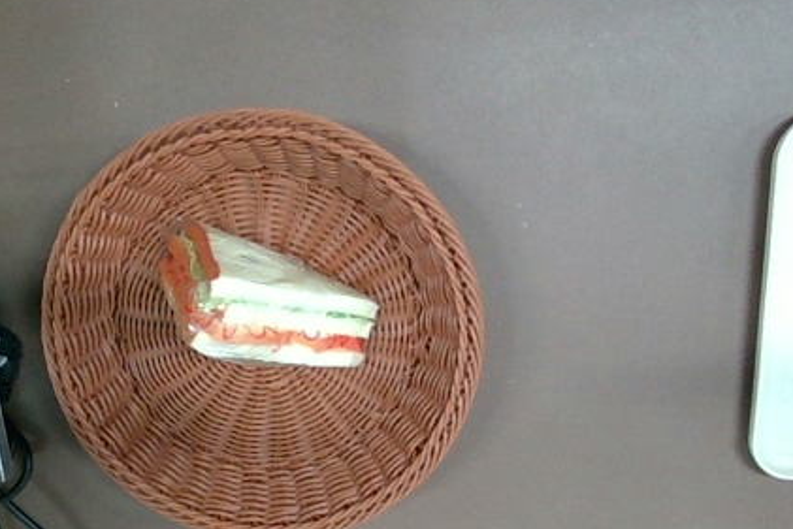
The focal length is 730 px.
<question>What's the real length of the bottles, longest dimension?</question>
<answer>The camera can't see the bottles from here.</answer>
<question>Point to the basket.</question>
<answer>(112, 432)</answer>
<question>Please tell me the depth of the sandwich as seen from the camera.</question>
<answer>0.425 metres</answer>
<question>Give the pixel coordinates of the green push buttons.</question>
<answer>I can't find the green push buttons in this picture.</answer>
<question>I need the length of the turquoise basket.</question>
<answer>I don't see any turquoise basket in this image.</answer>
